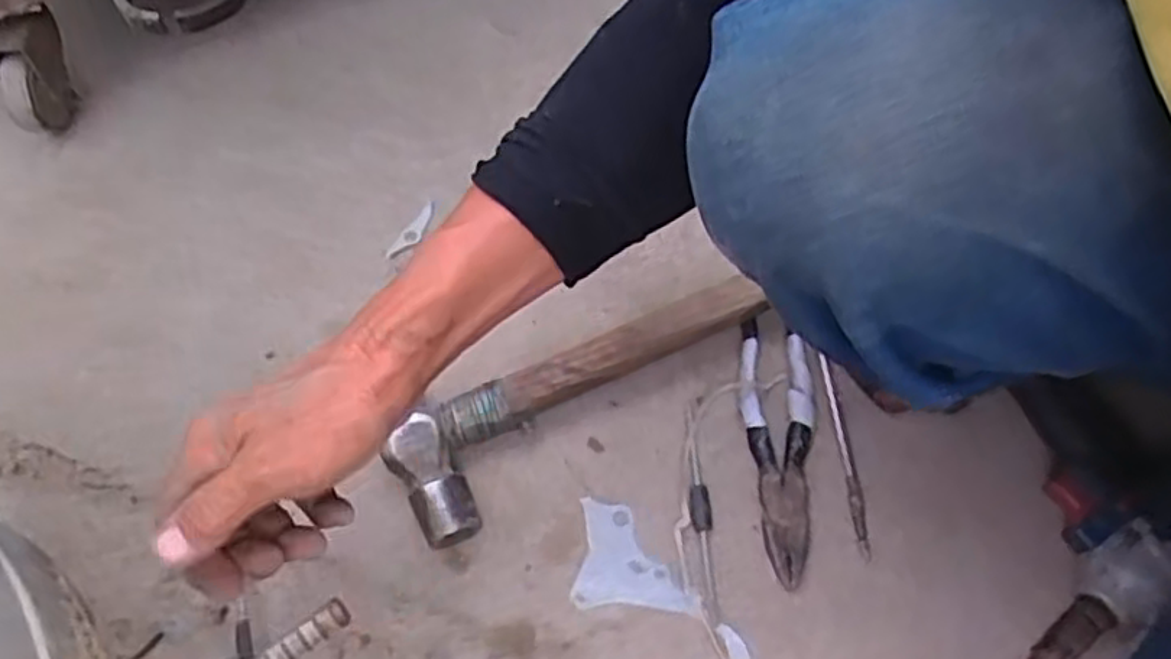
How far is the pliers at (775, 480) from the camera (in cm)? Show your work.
Edges: (787, 329), (785, 590)
Physical size across the view ≈ 17.5 cm
Size in pixels = sqrt((787 - 785)^2 + (590 - 329)^2) = 261 px
Focal length ≈ 900 px
Depth = focal length * physical size / size in pixels = 900 * 17.5 / 261 = 60.3 cm
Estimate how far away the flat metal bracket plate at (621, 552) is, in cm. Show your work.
Edges: (571, 599), (694, 599)
Physical size across the view ≈ 8.0 cm
Size in pixels = 694 - 571 = 123 px
Depth = focal length * physical size / size in pixels = 900 * 8.0 / 123 = 58.5 cm
